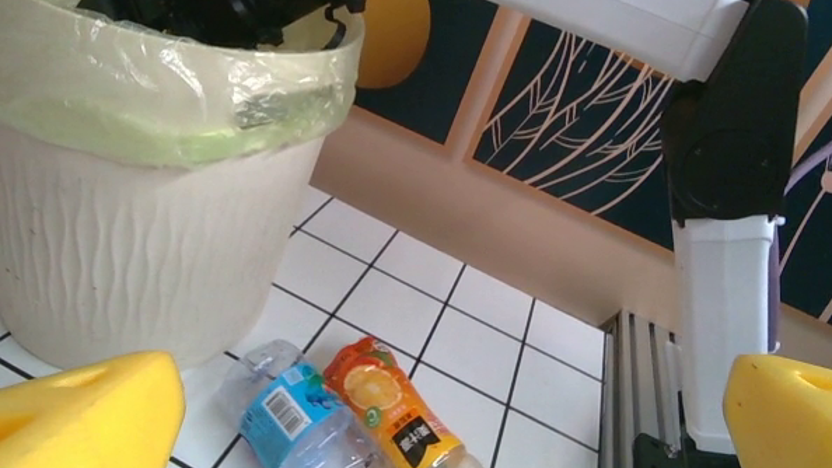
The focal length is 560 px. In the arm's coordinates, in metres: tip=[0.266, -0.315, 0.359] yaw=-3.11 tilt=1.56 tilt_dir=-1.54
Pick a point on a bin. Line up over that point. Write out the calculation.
Bin: pixel (160, 154)
Where the gripper would land: below the image
Error right in the image ≈ -0.138 m
Error up in the image ≈ 0.219 m
Image right, in the arm's axes = (cos(yaw), sin(yaw)) = (cos(-3.11), sin(-3.11)) = (-1.000, -0.032)
Image up, in the arm's axes = (-sin(yaw), cos(yaw)) = (0.032, -1.000)
Move = error right * image right + error up * image up = -0.138 * (-1.000, -0.032) + 0.219 * (0.032, -1.000) = (0.145, -0.215) m
Goal = tip + move = (0.266, -0.315) + (0.145, -0.215) = (0.411, -0.530) m
Distance to move = sqrt(0.145^2 + (-0.215)^2) = 0.259 m
Already lined up (within 0.02 m)? 0.259 >= 0.02, so no
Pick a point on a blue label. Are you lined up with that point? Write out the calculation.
Blue label: pixel (297, 400)
Where the gripper would land: below the image
Error right in the image ≈ -0.021 m
Error up in the image ≈ 0.215 m
Image right, in the arm's axes = (cos(yaw), sin(yaw)) = (cos(-3.11), sin(-3.11)) = (-1.000, -0.032)
Image up, in the arm's axes = (-sin(yaw), cos(yaw)) = (0.032, -1.000)
Move = error right * image right + error up * image up = -0.021 * (-1.000, -0.032) + 0.215 * (0.032, -1.000) = (0.028, -0.214) m
Goal = tip + move = (0.266, -0.315) + (0.028, -0.214) = (0.294, -0.529) m
Distance to move = sqrt(0.028^2 + (-0.214)^2) = 0.216 m
Lined up (within 0.02 m)? 0.216 >= 0.02, so no
